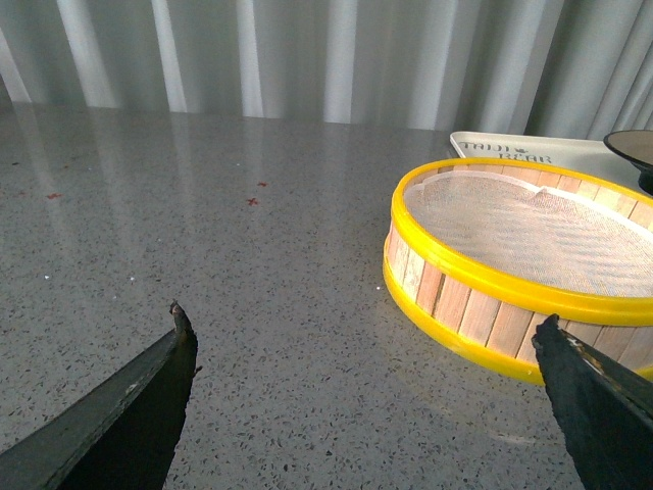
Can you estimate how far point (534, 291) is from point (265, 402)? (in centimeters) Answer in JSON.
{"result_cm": 15.8}
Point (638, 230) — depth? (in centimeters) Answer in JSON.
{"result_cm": 33.4}
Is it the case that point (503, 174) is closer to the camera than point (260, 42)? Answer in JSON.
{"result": true}
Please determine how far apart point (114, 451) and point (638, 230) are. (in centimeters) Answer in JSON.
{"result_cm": 40.1}
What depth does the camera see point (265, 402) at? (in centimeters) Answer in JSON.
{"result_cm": 22.5}
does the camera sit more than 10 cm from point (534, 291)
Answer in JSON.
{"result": true}
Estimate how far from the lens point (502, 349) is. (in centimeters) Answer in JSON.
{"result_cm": 24.3}
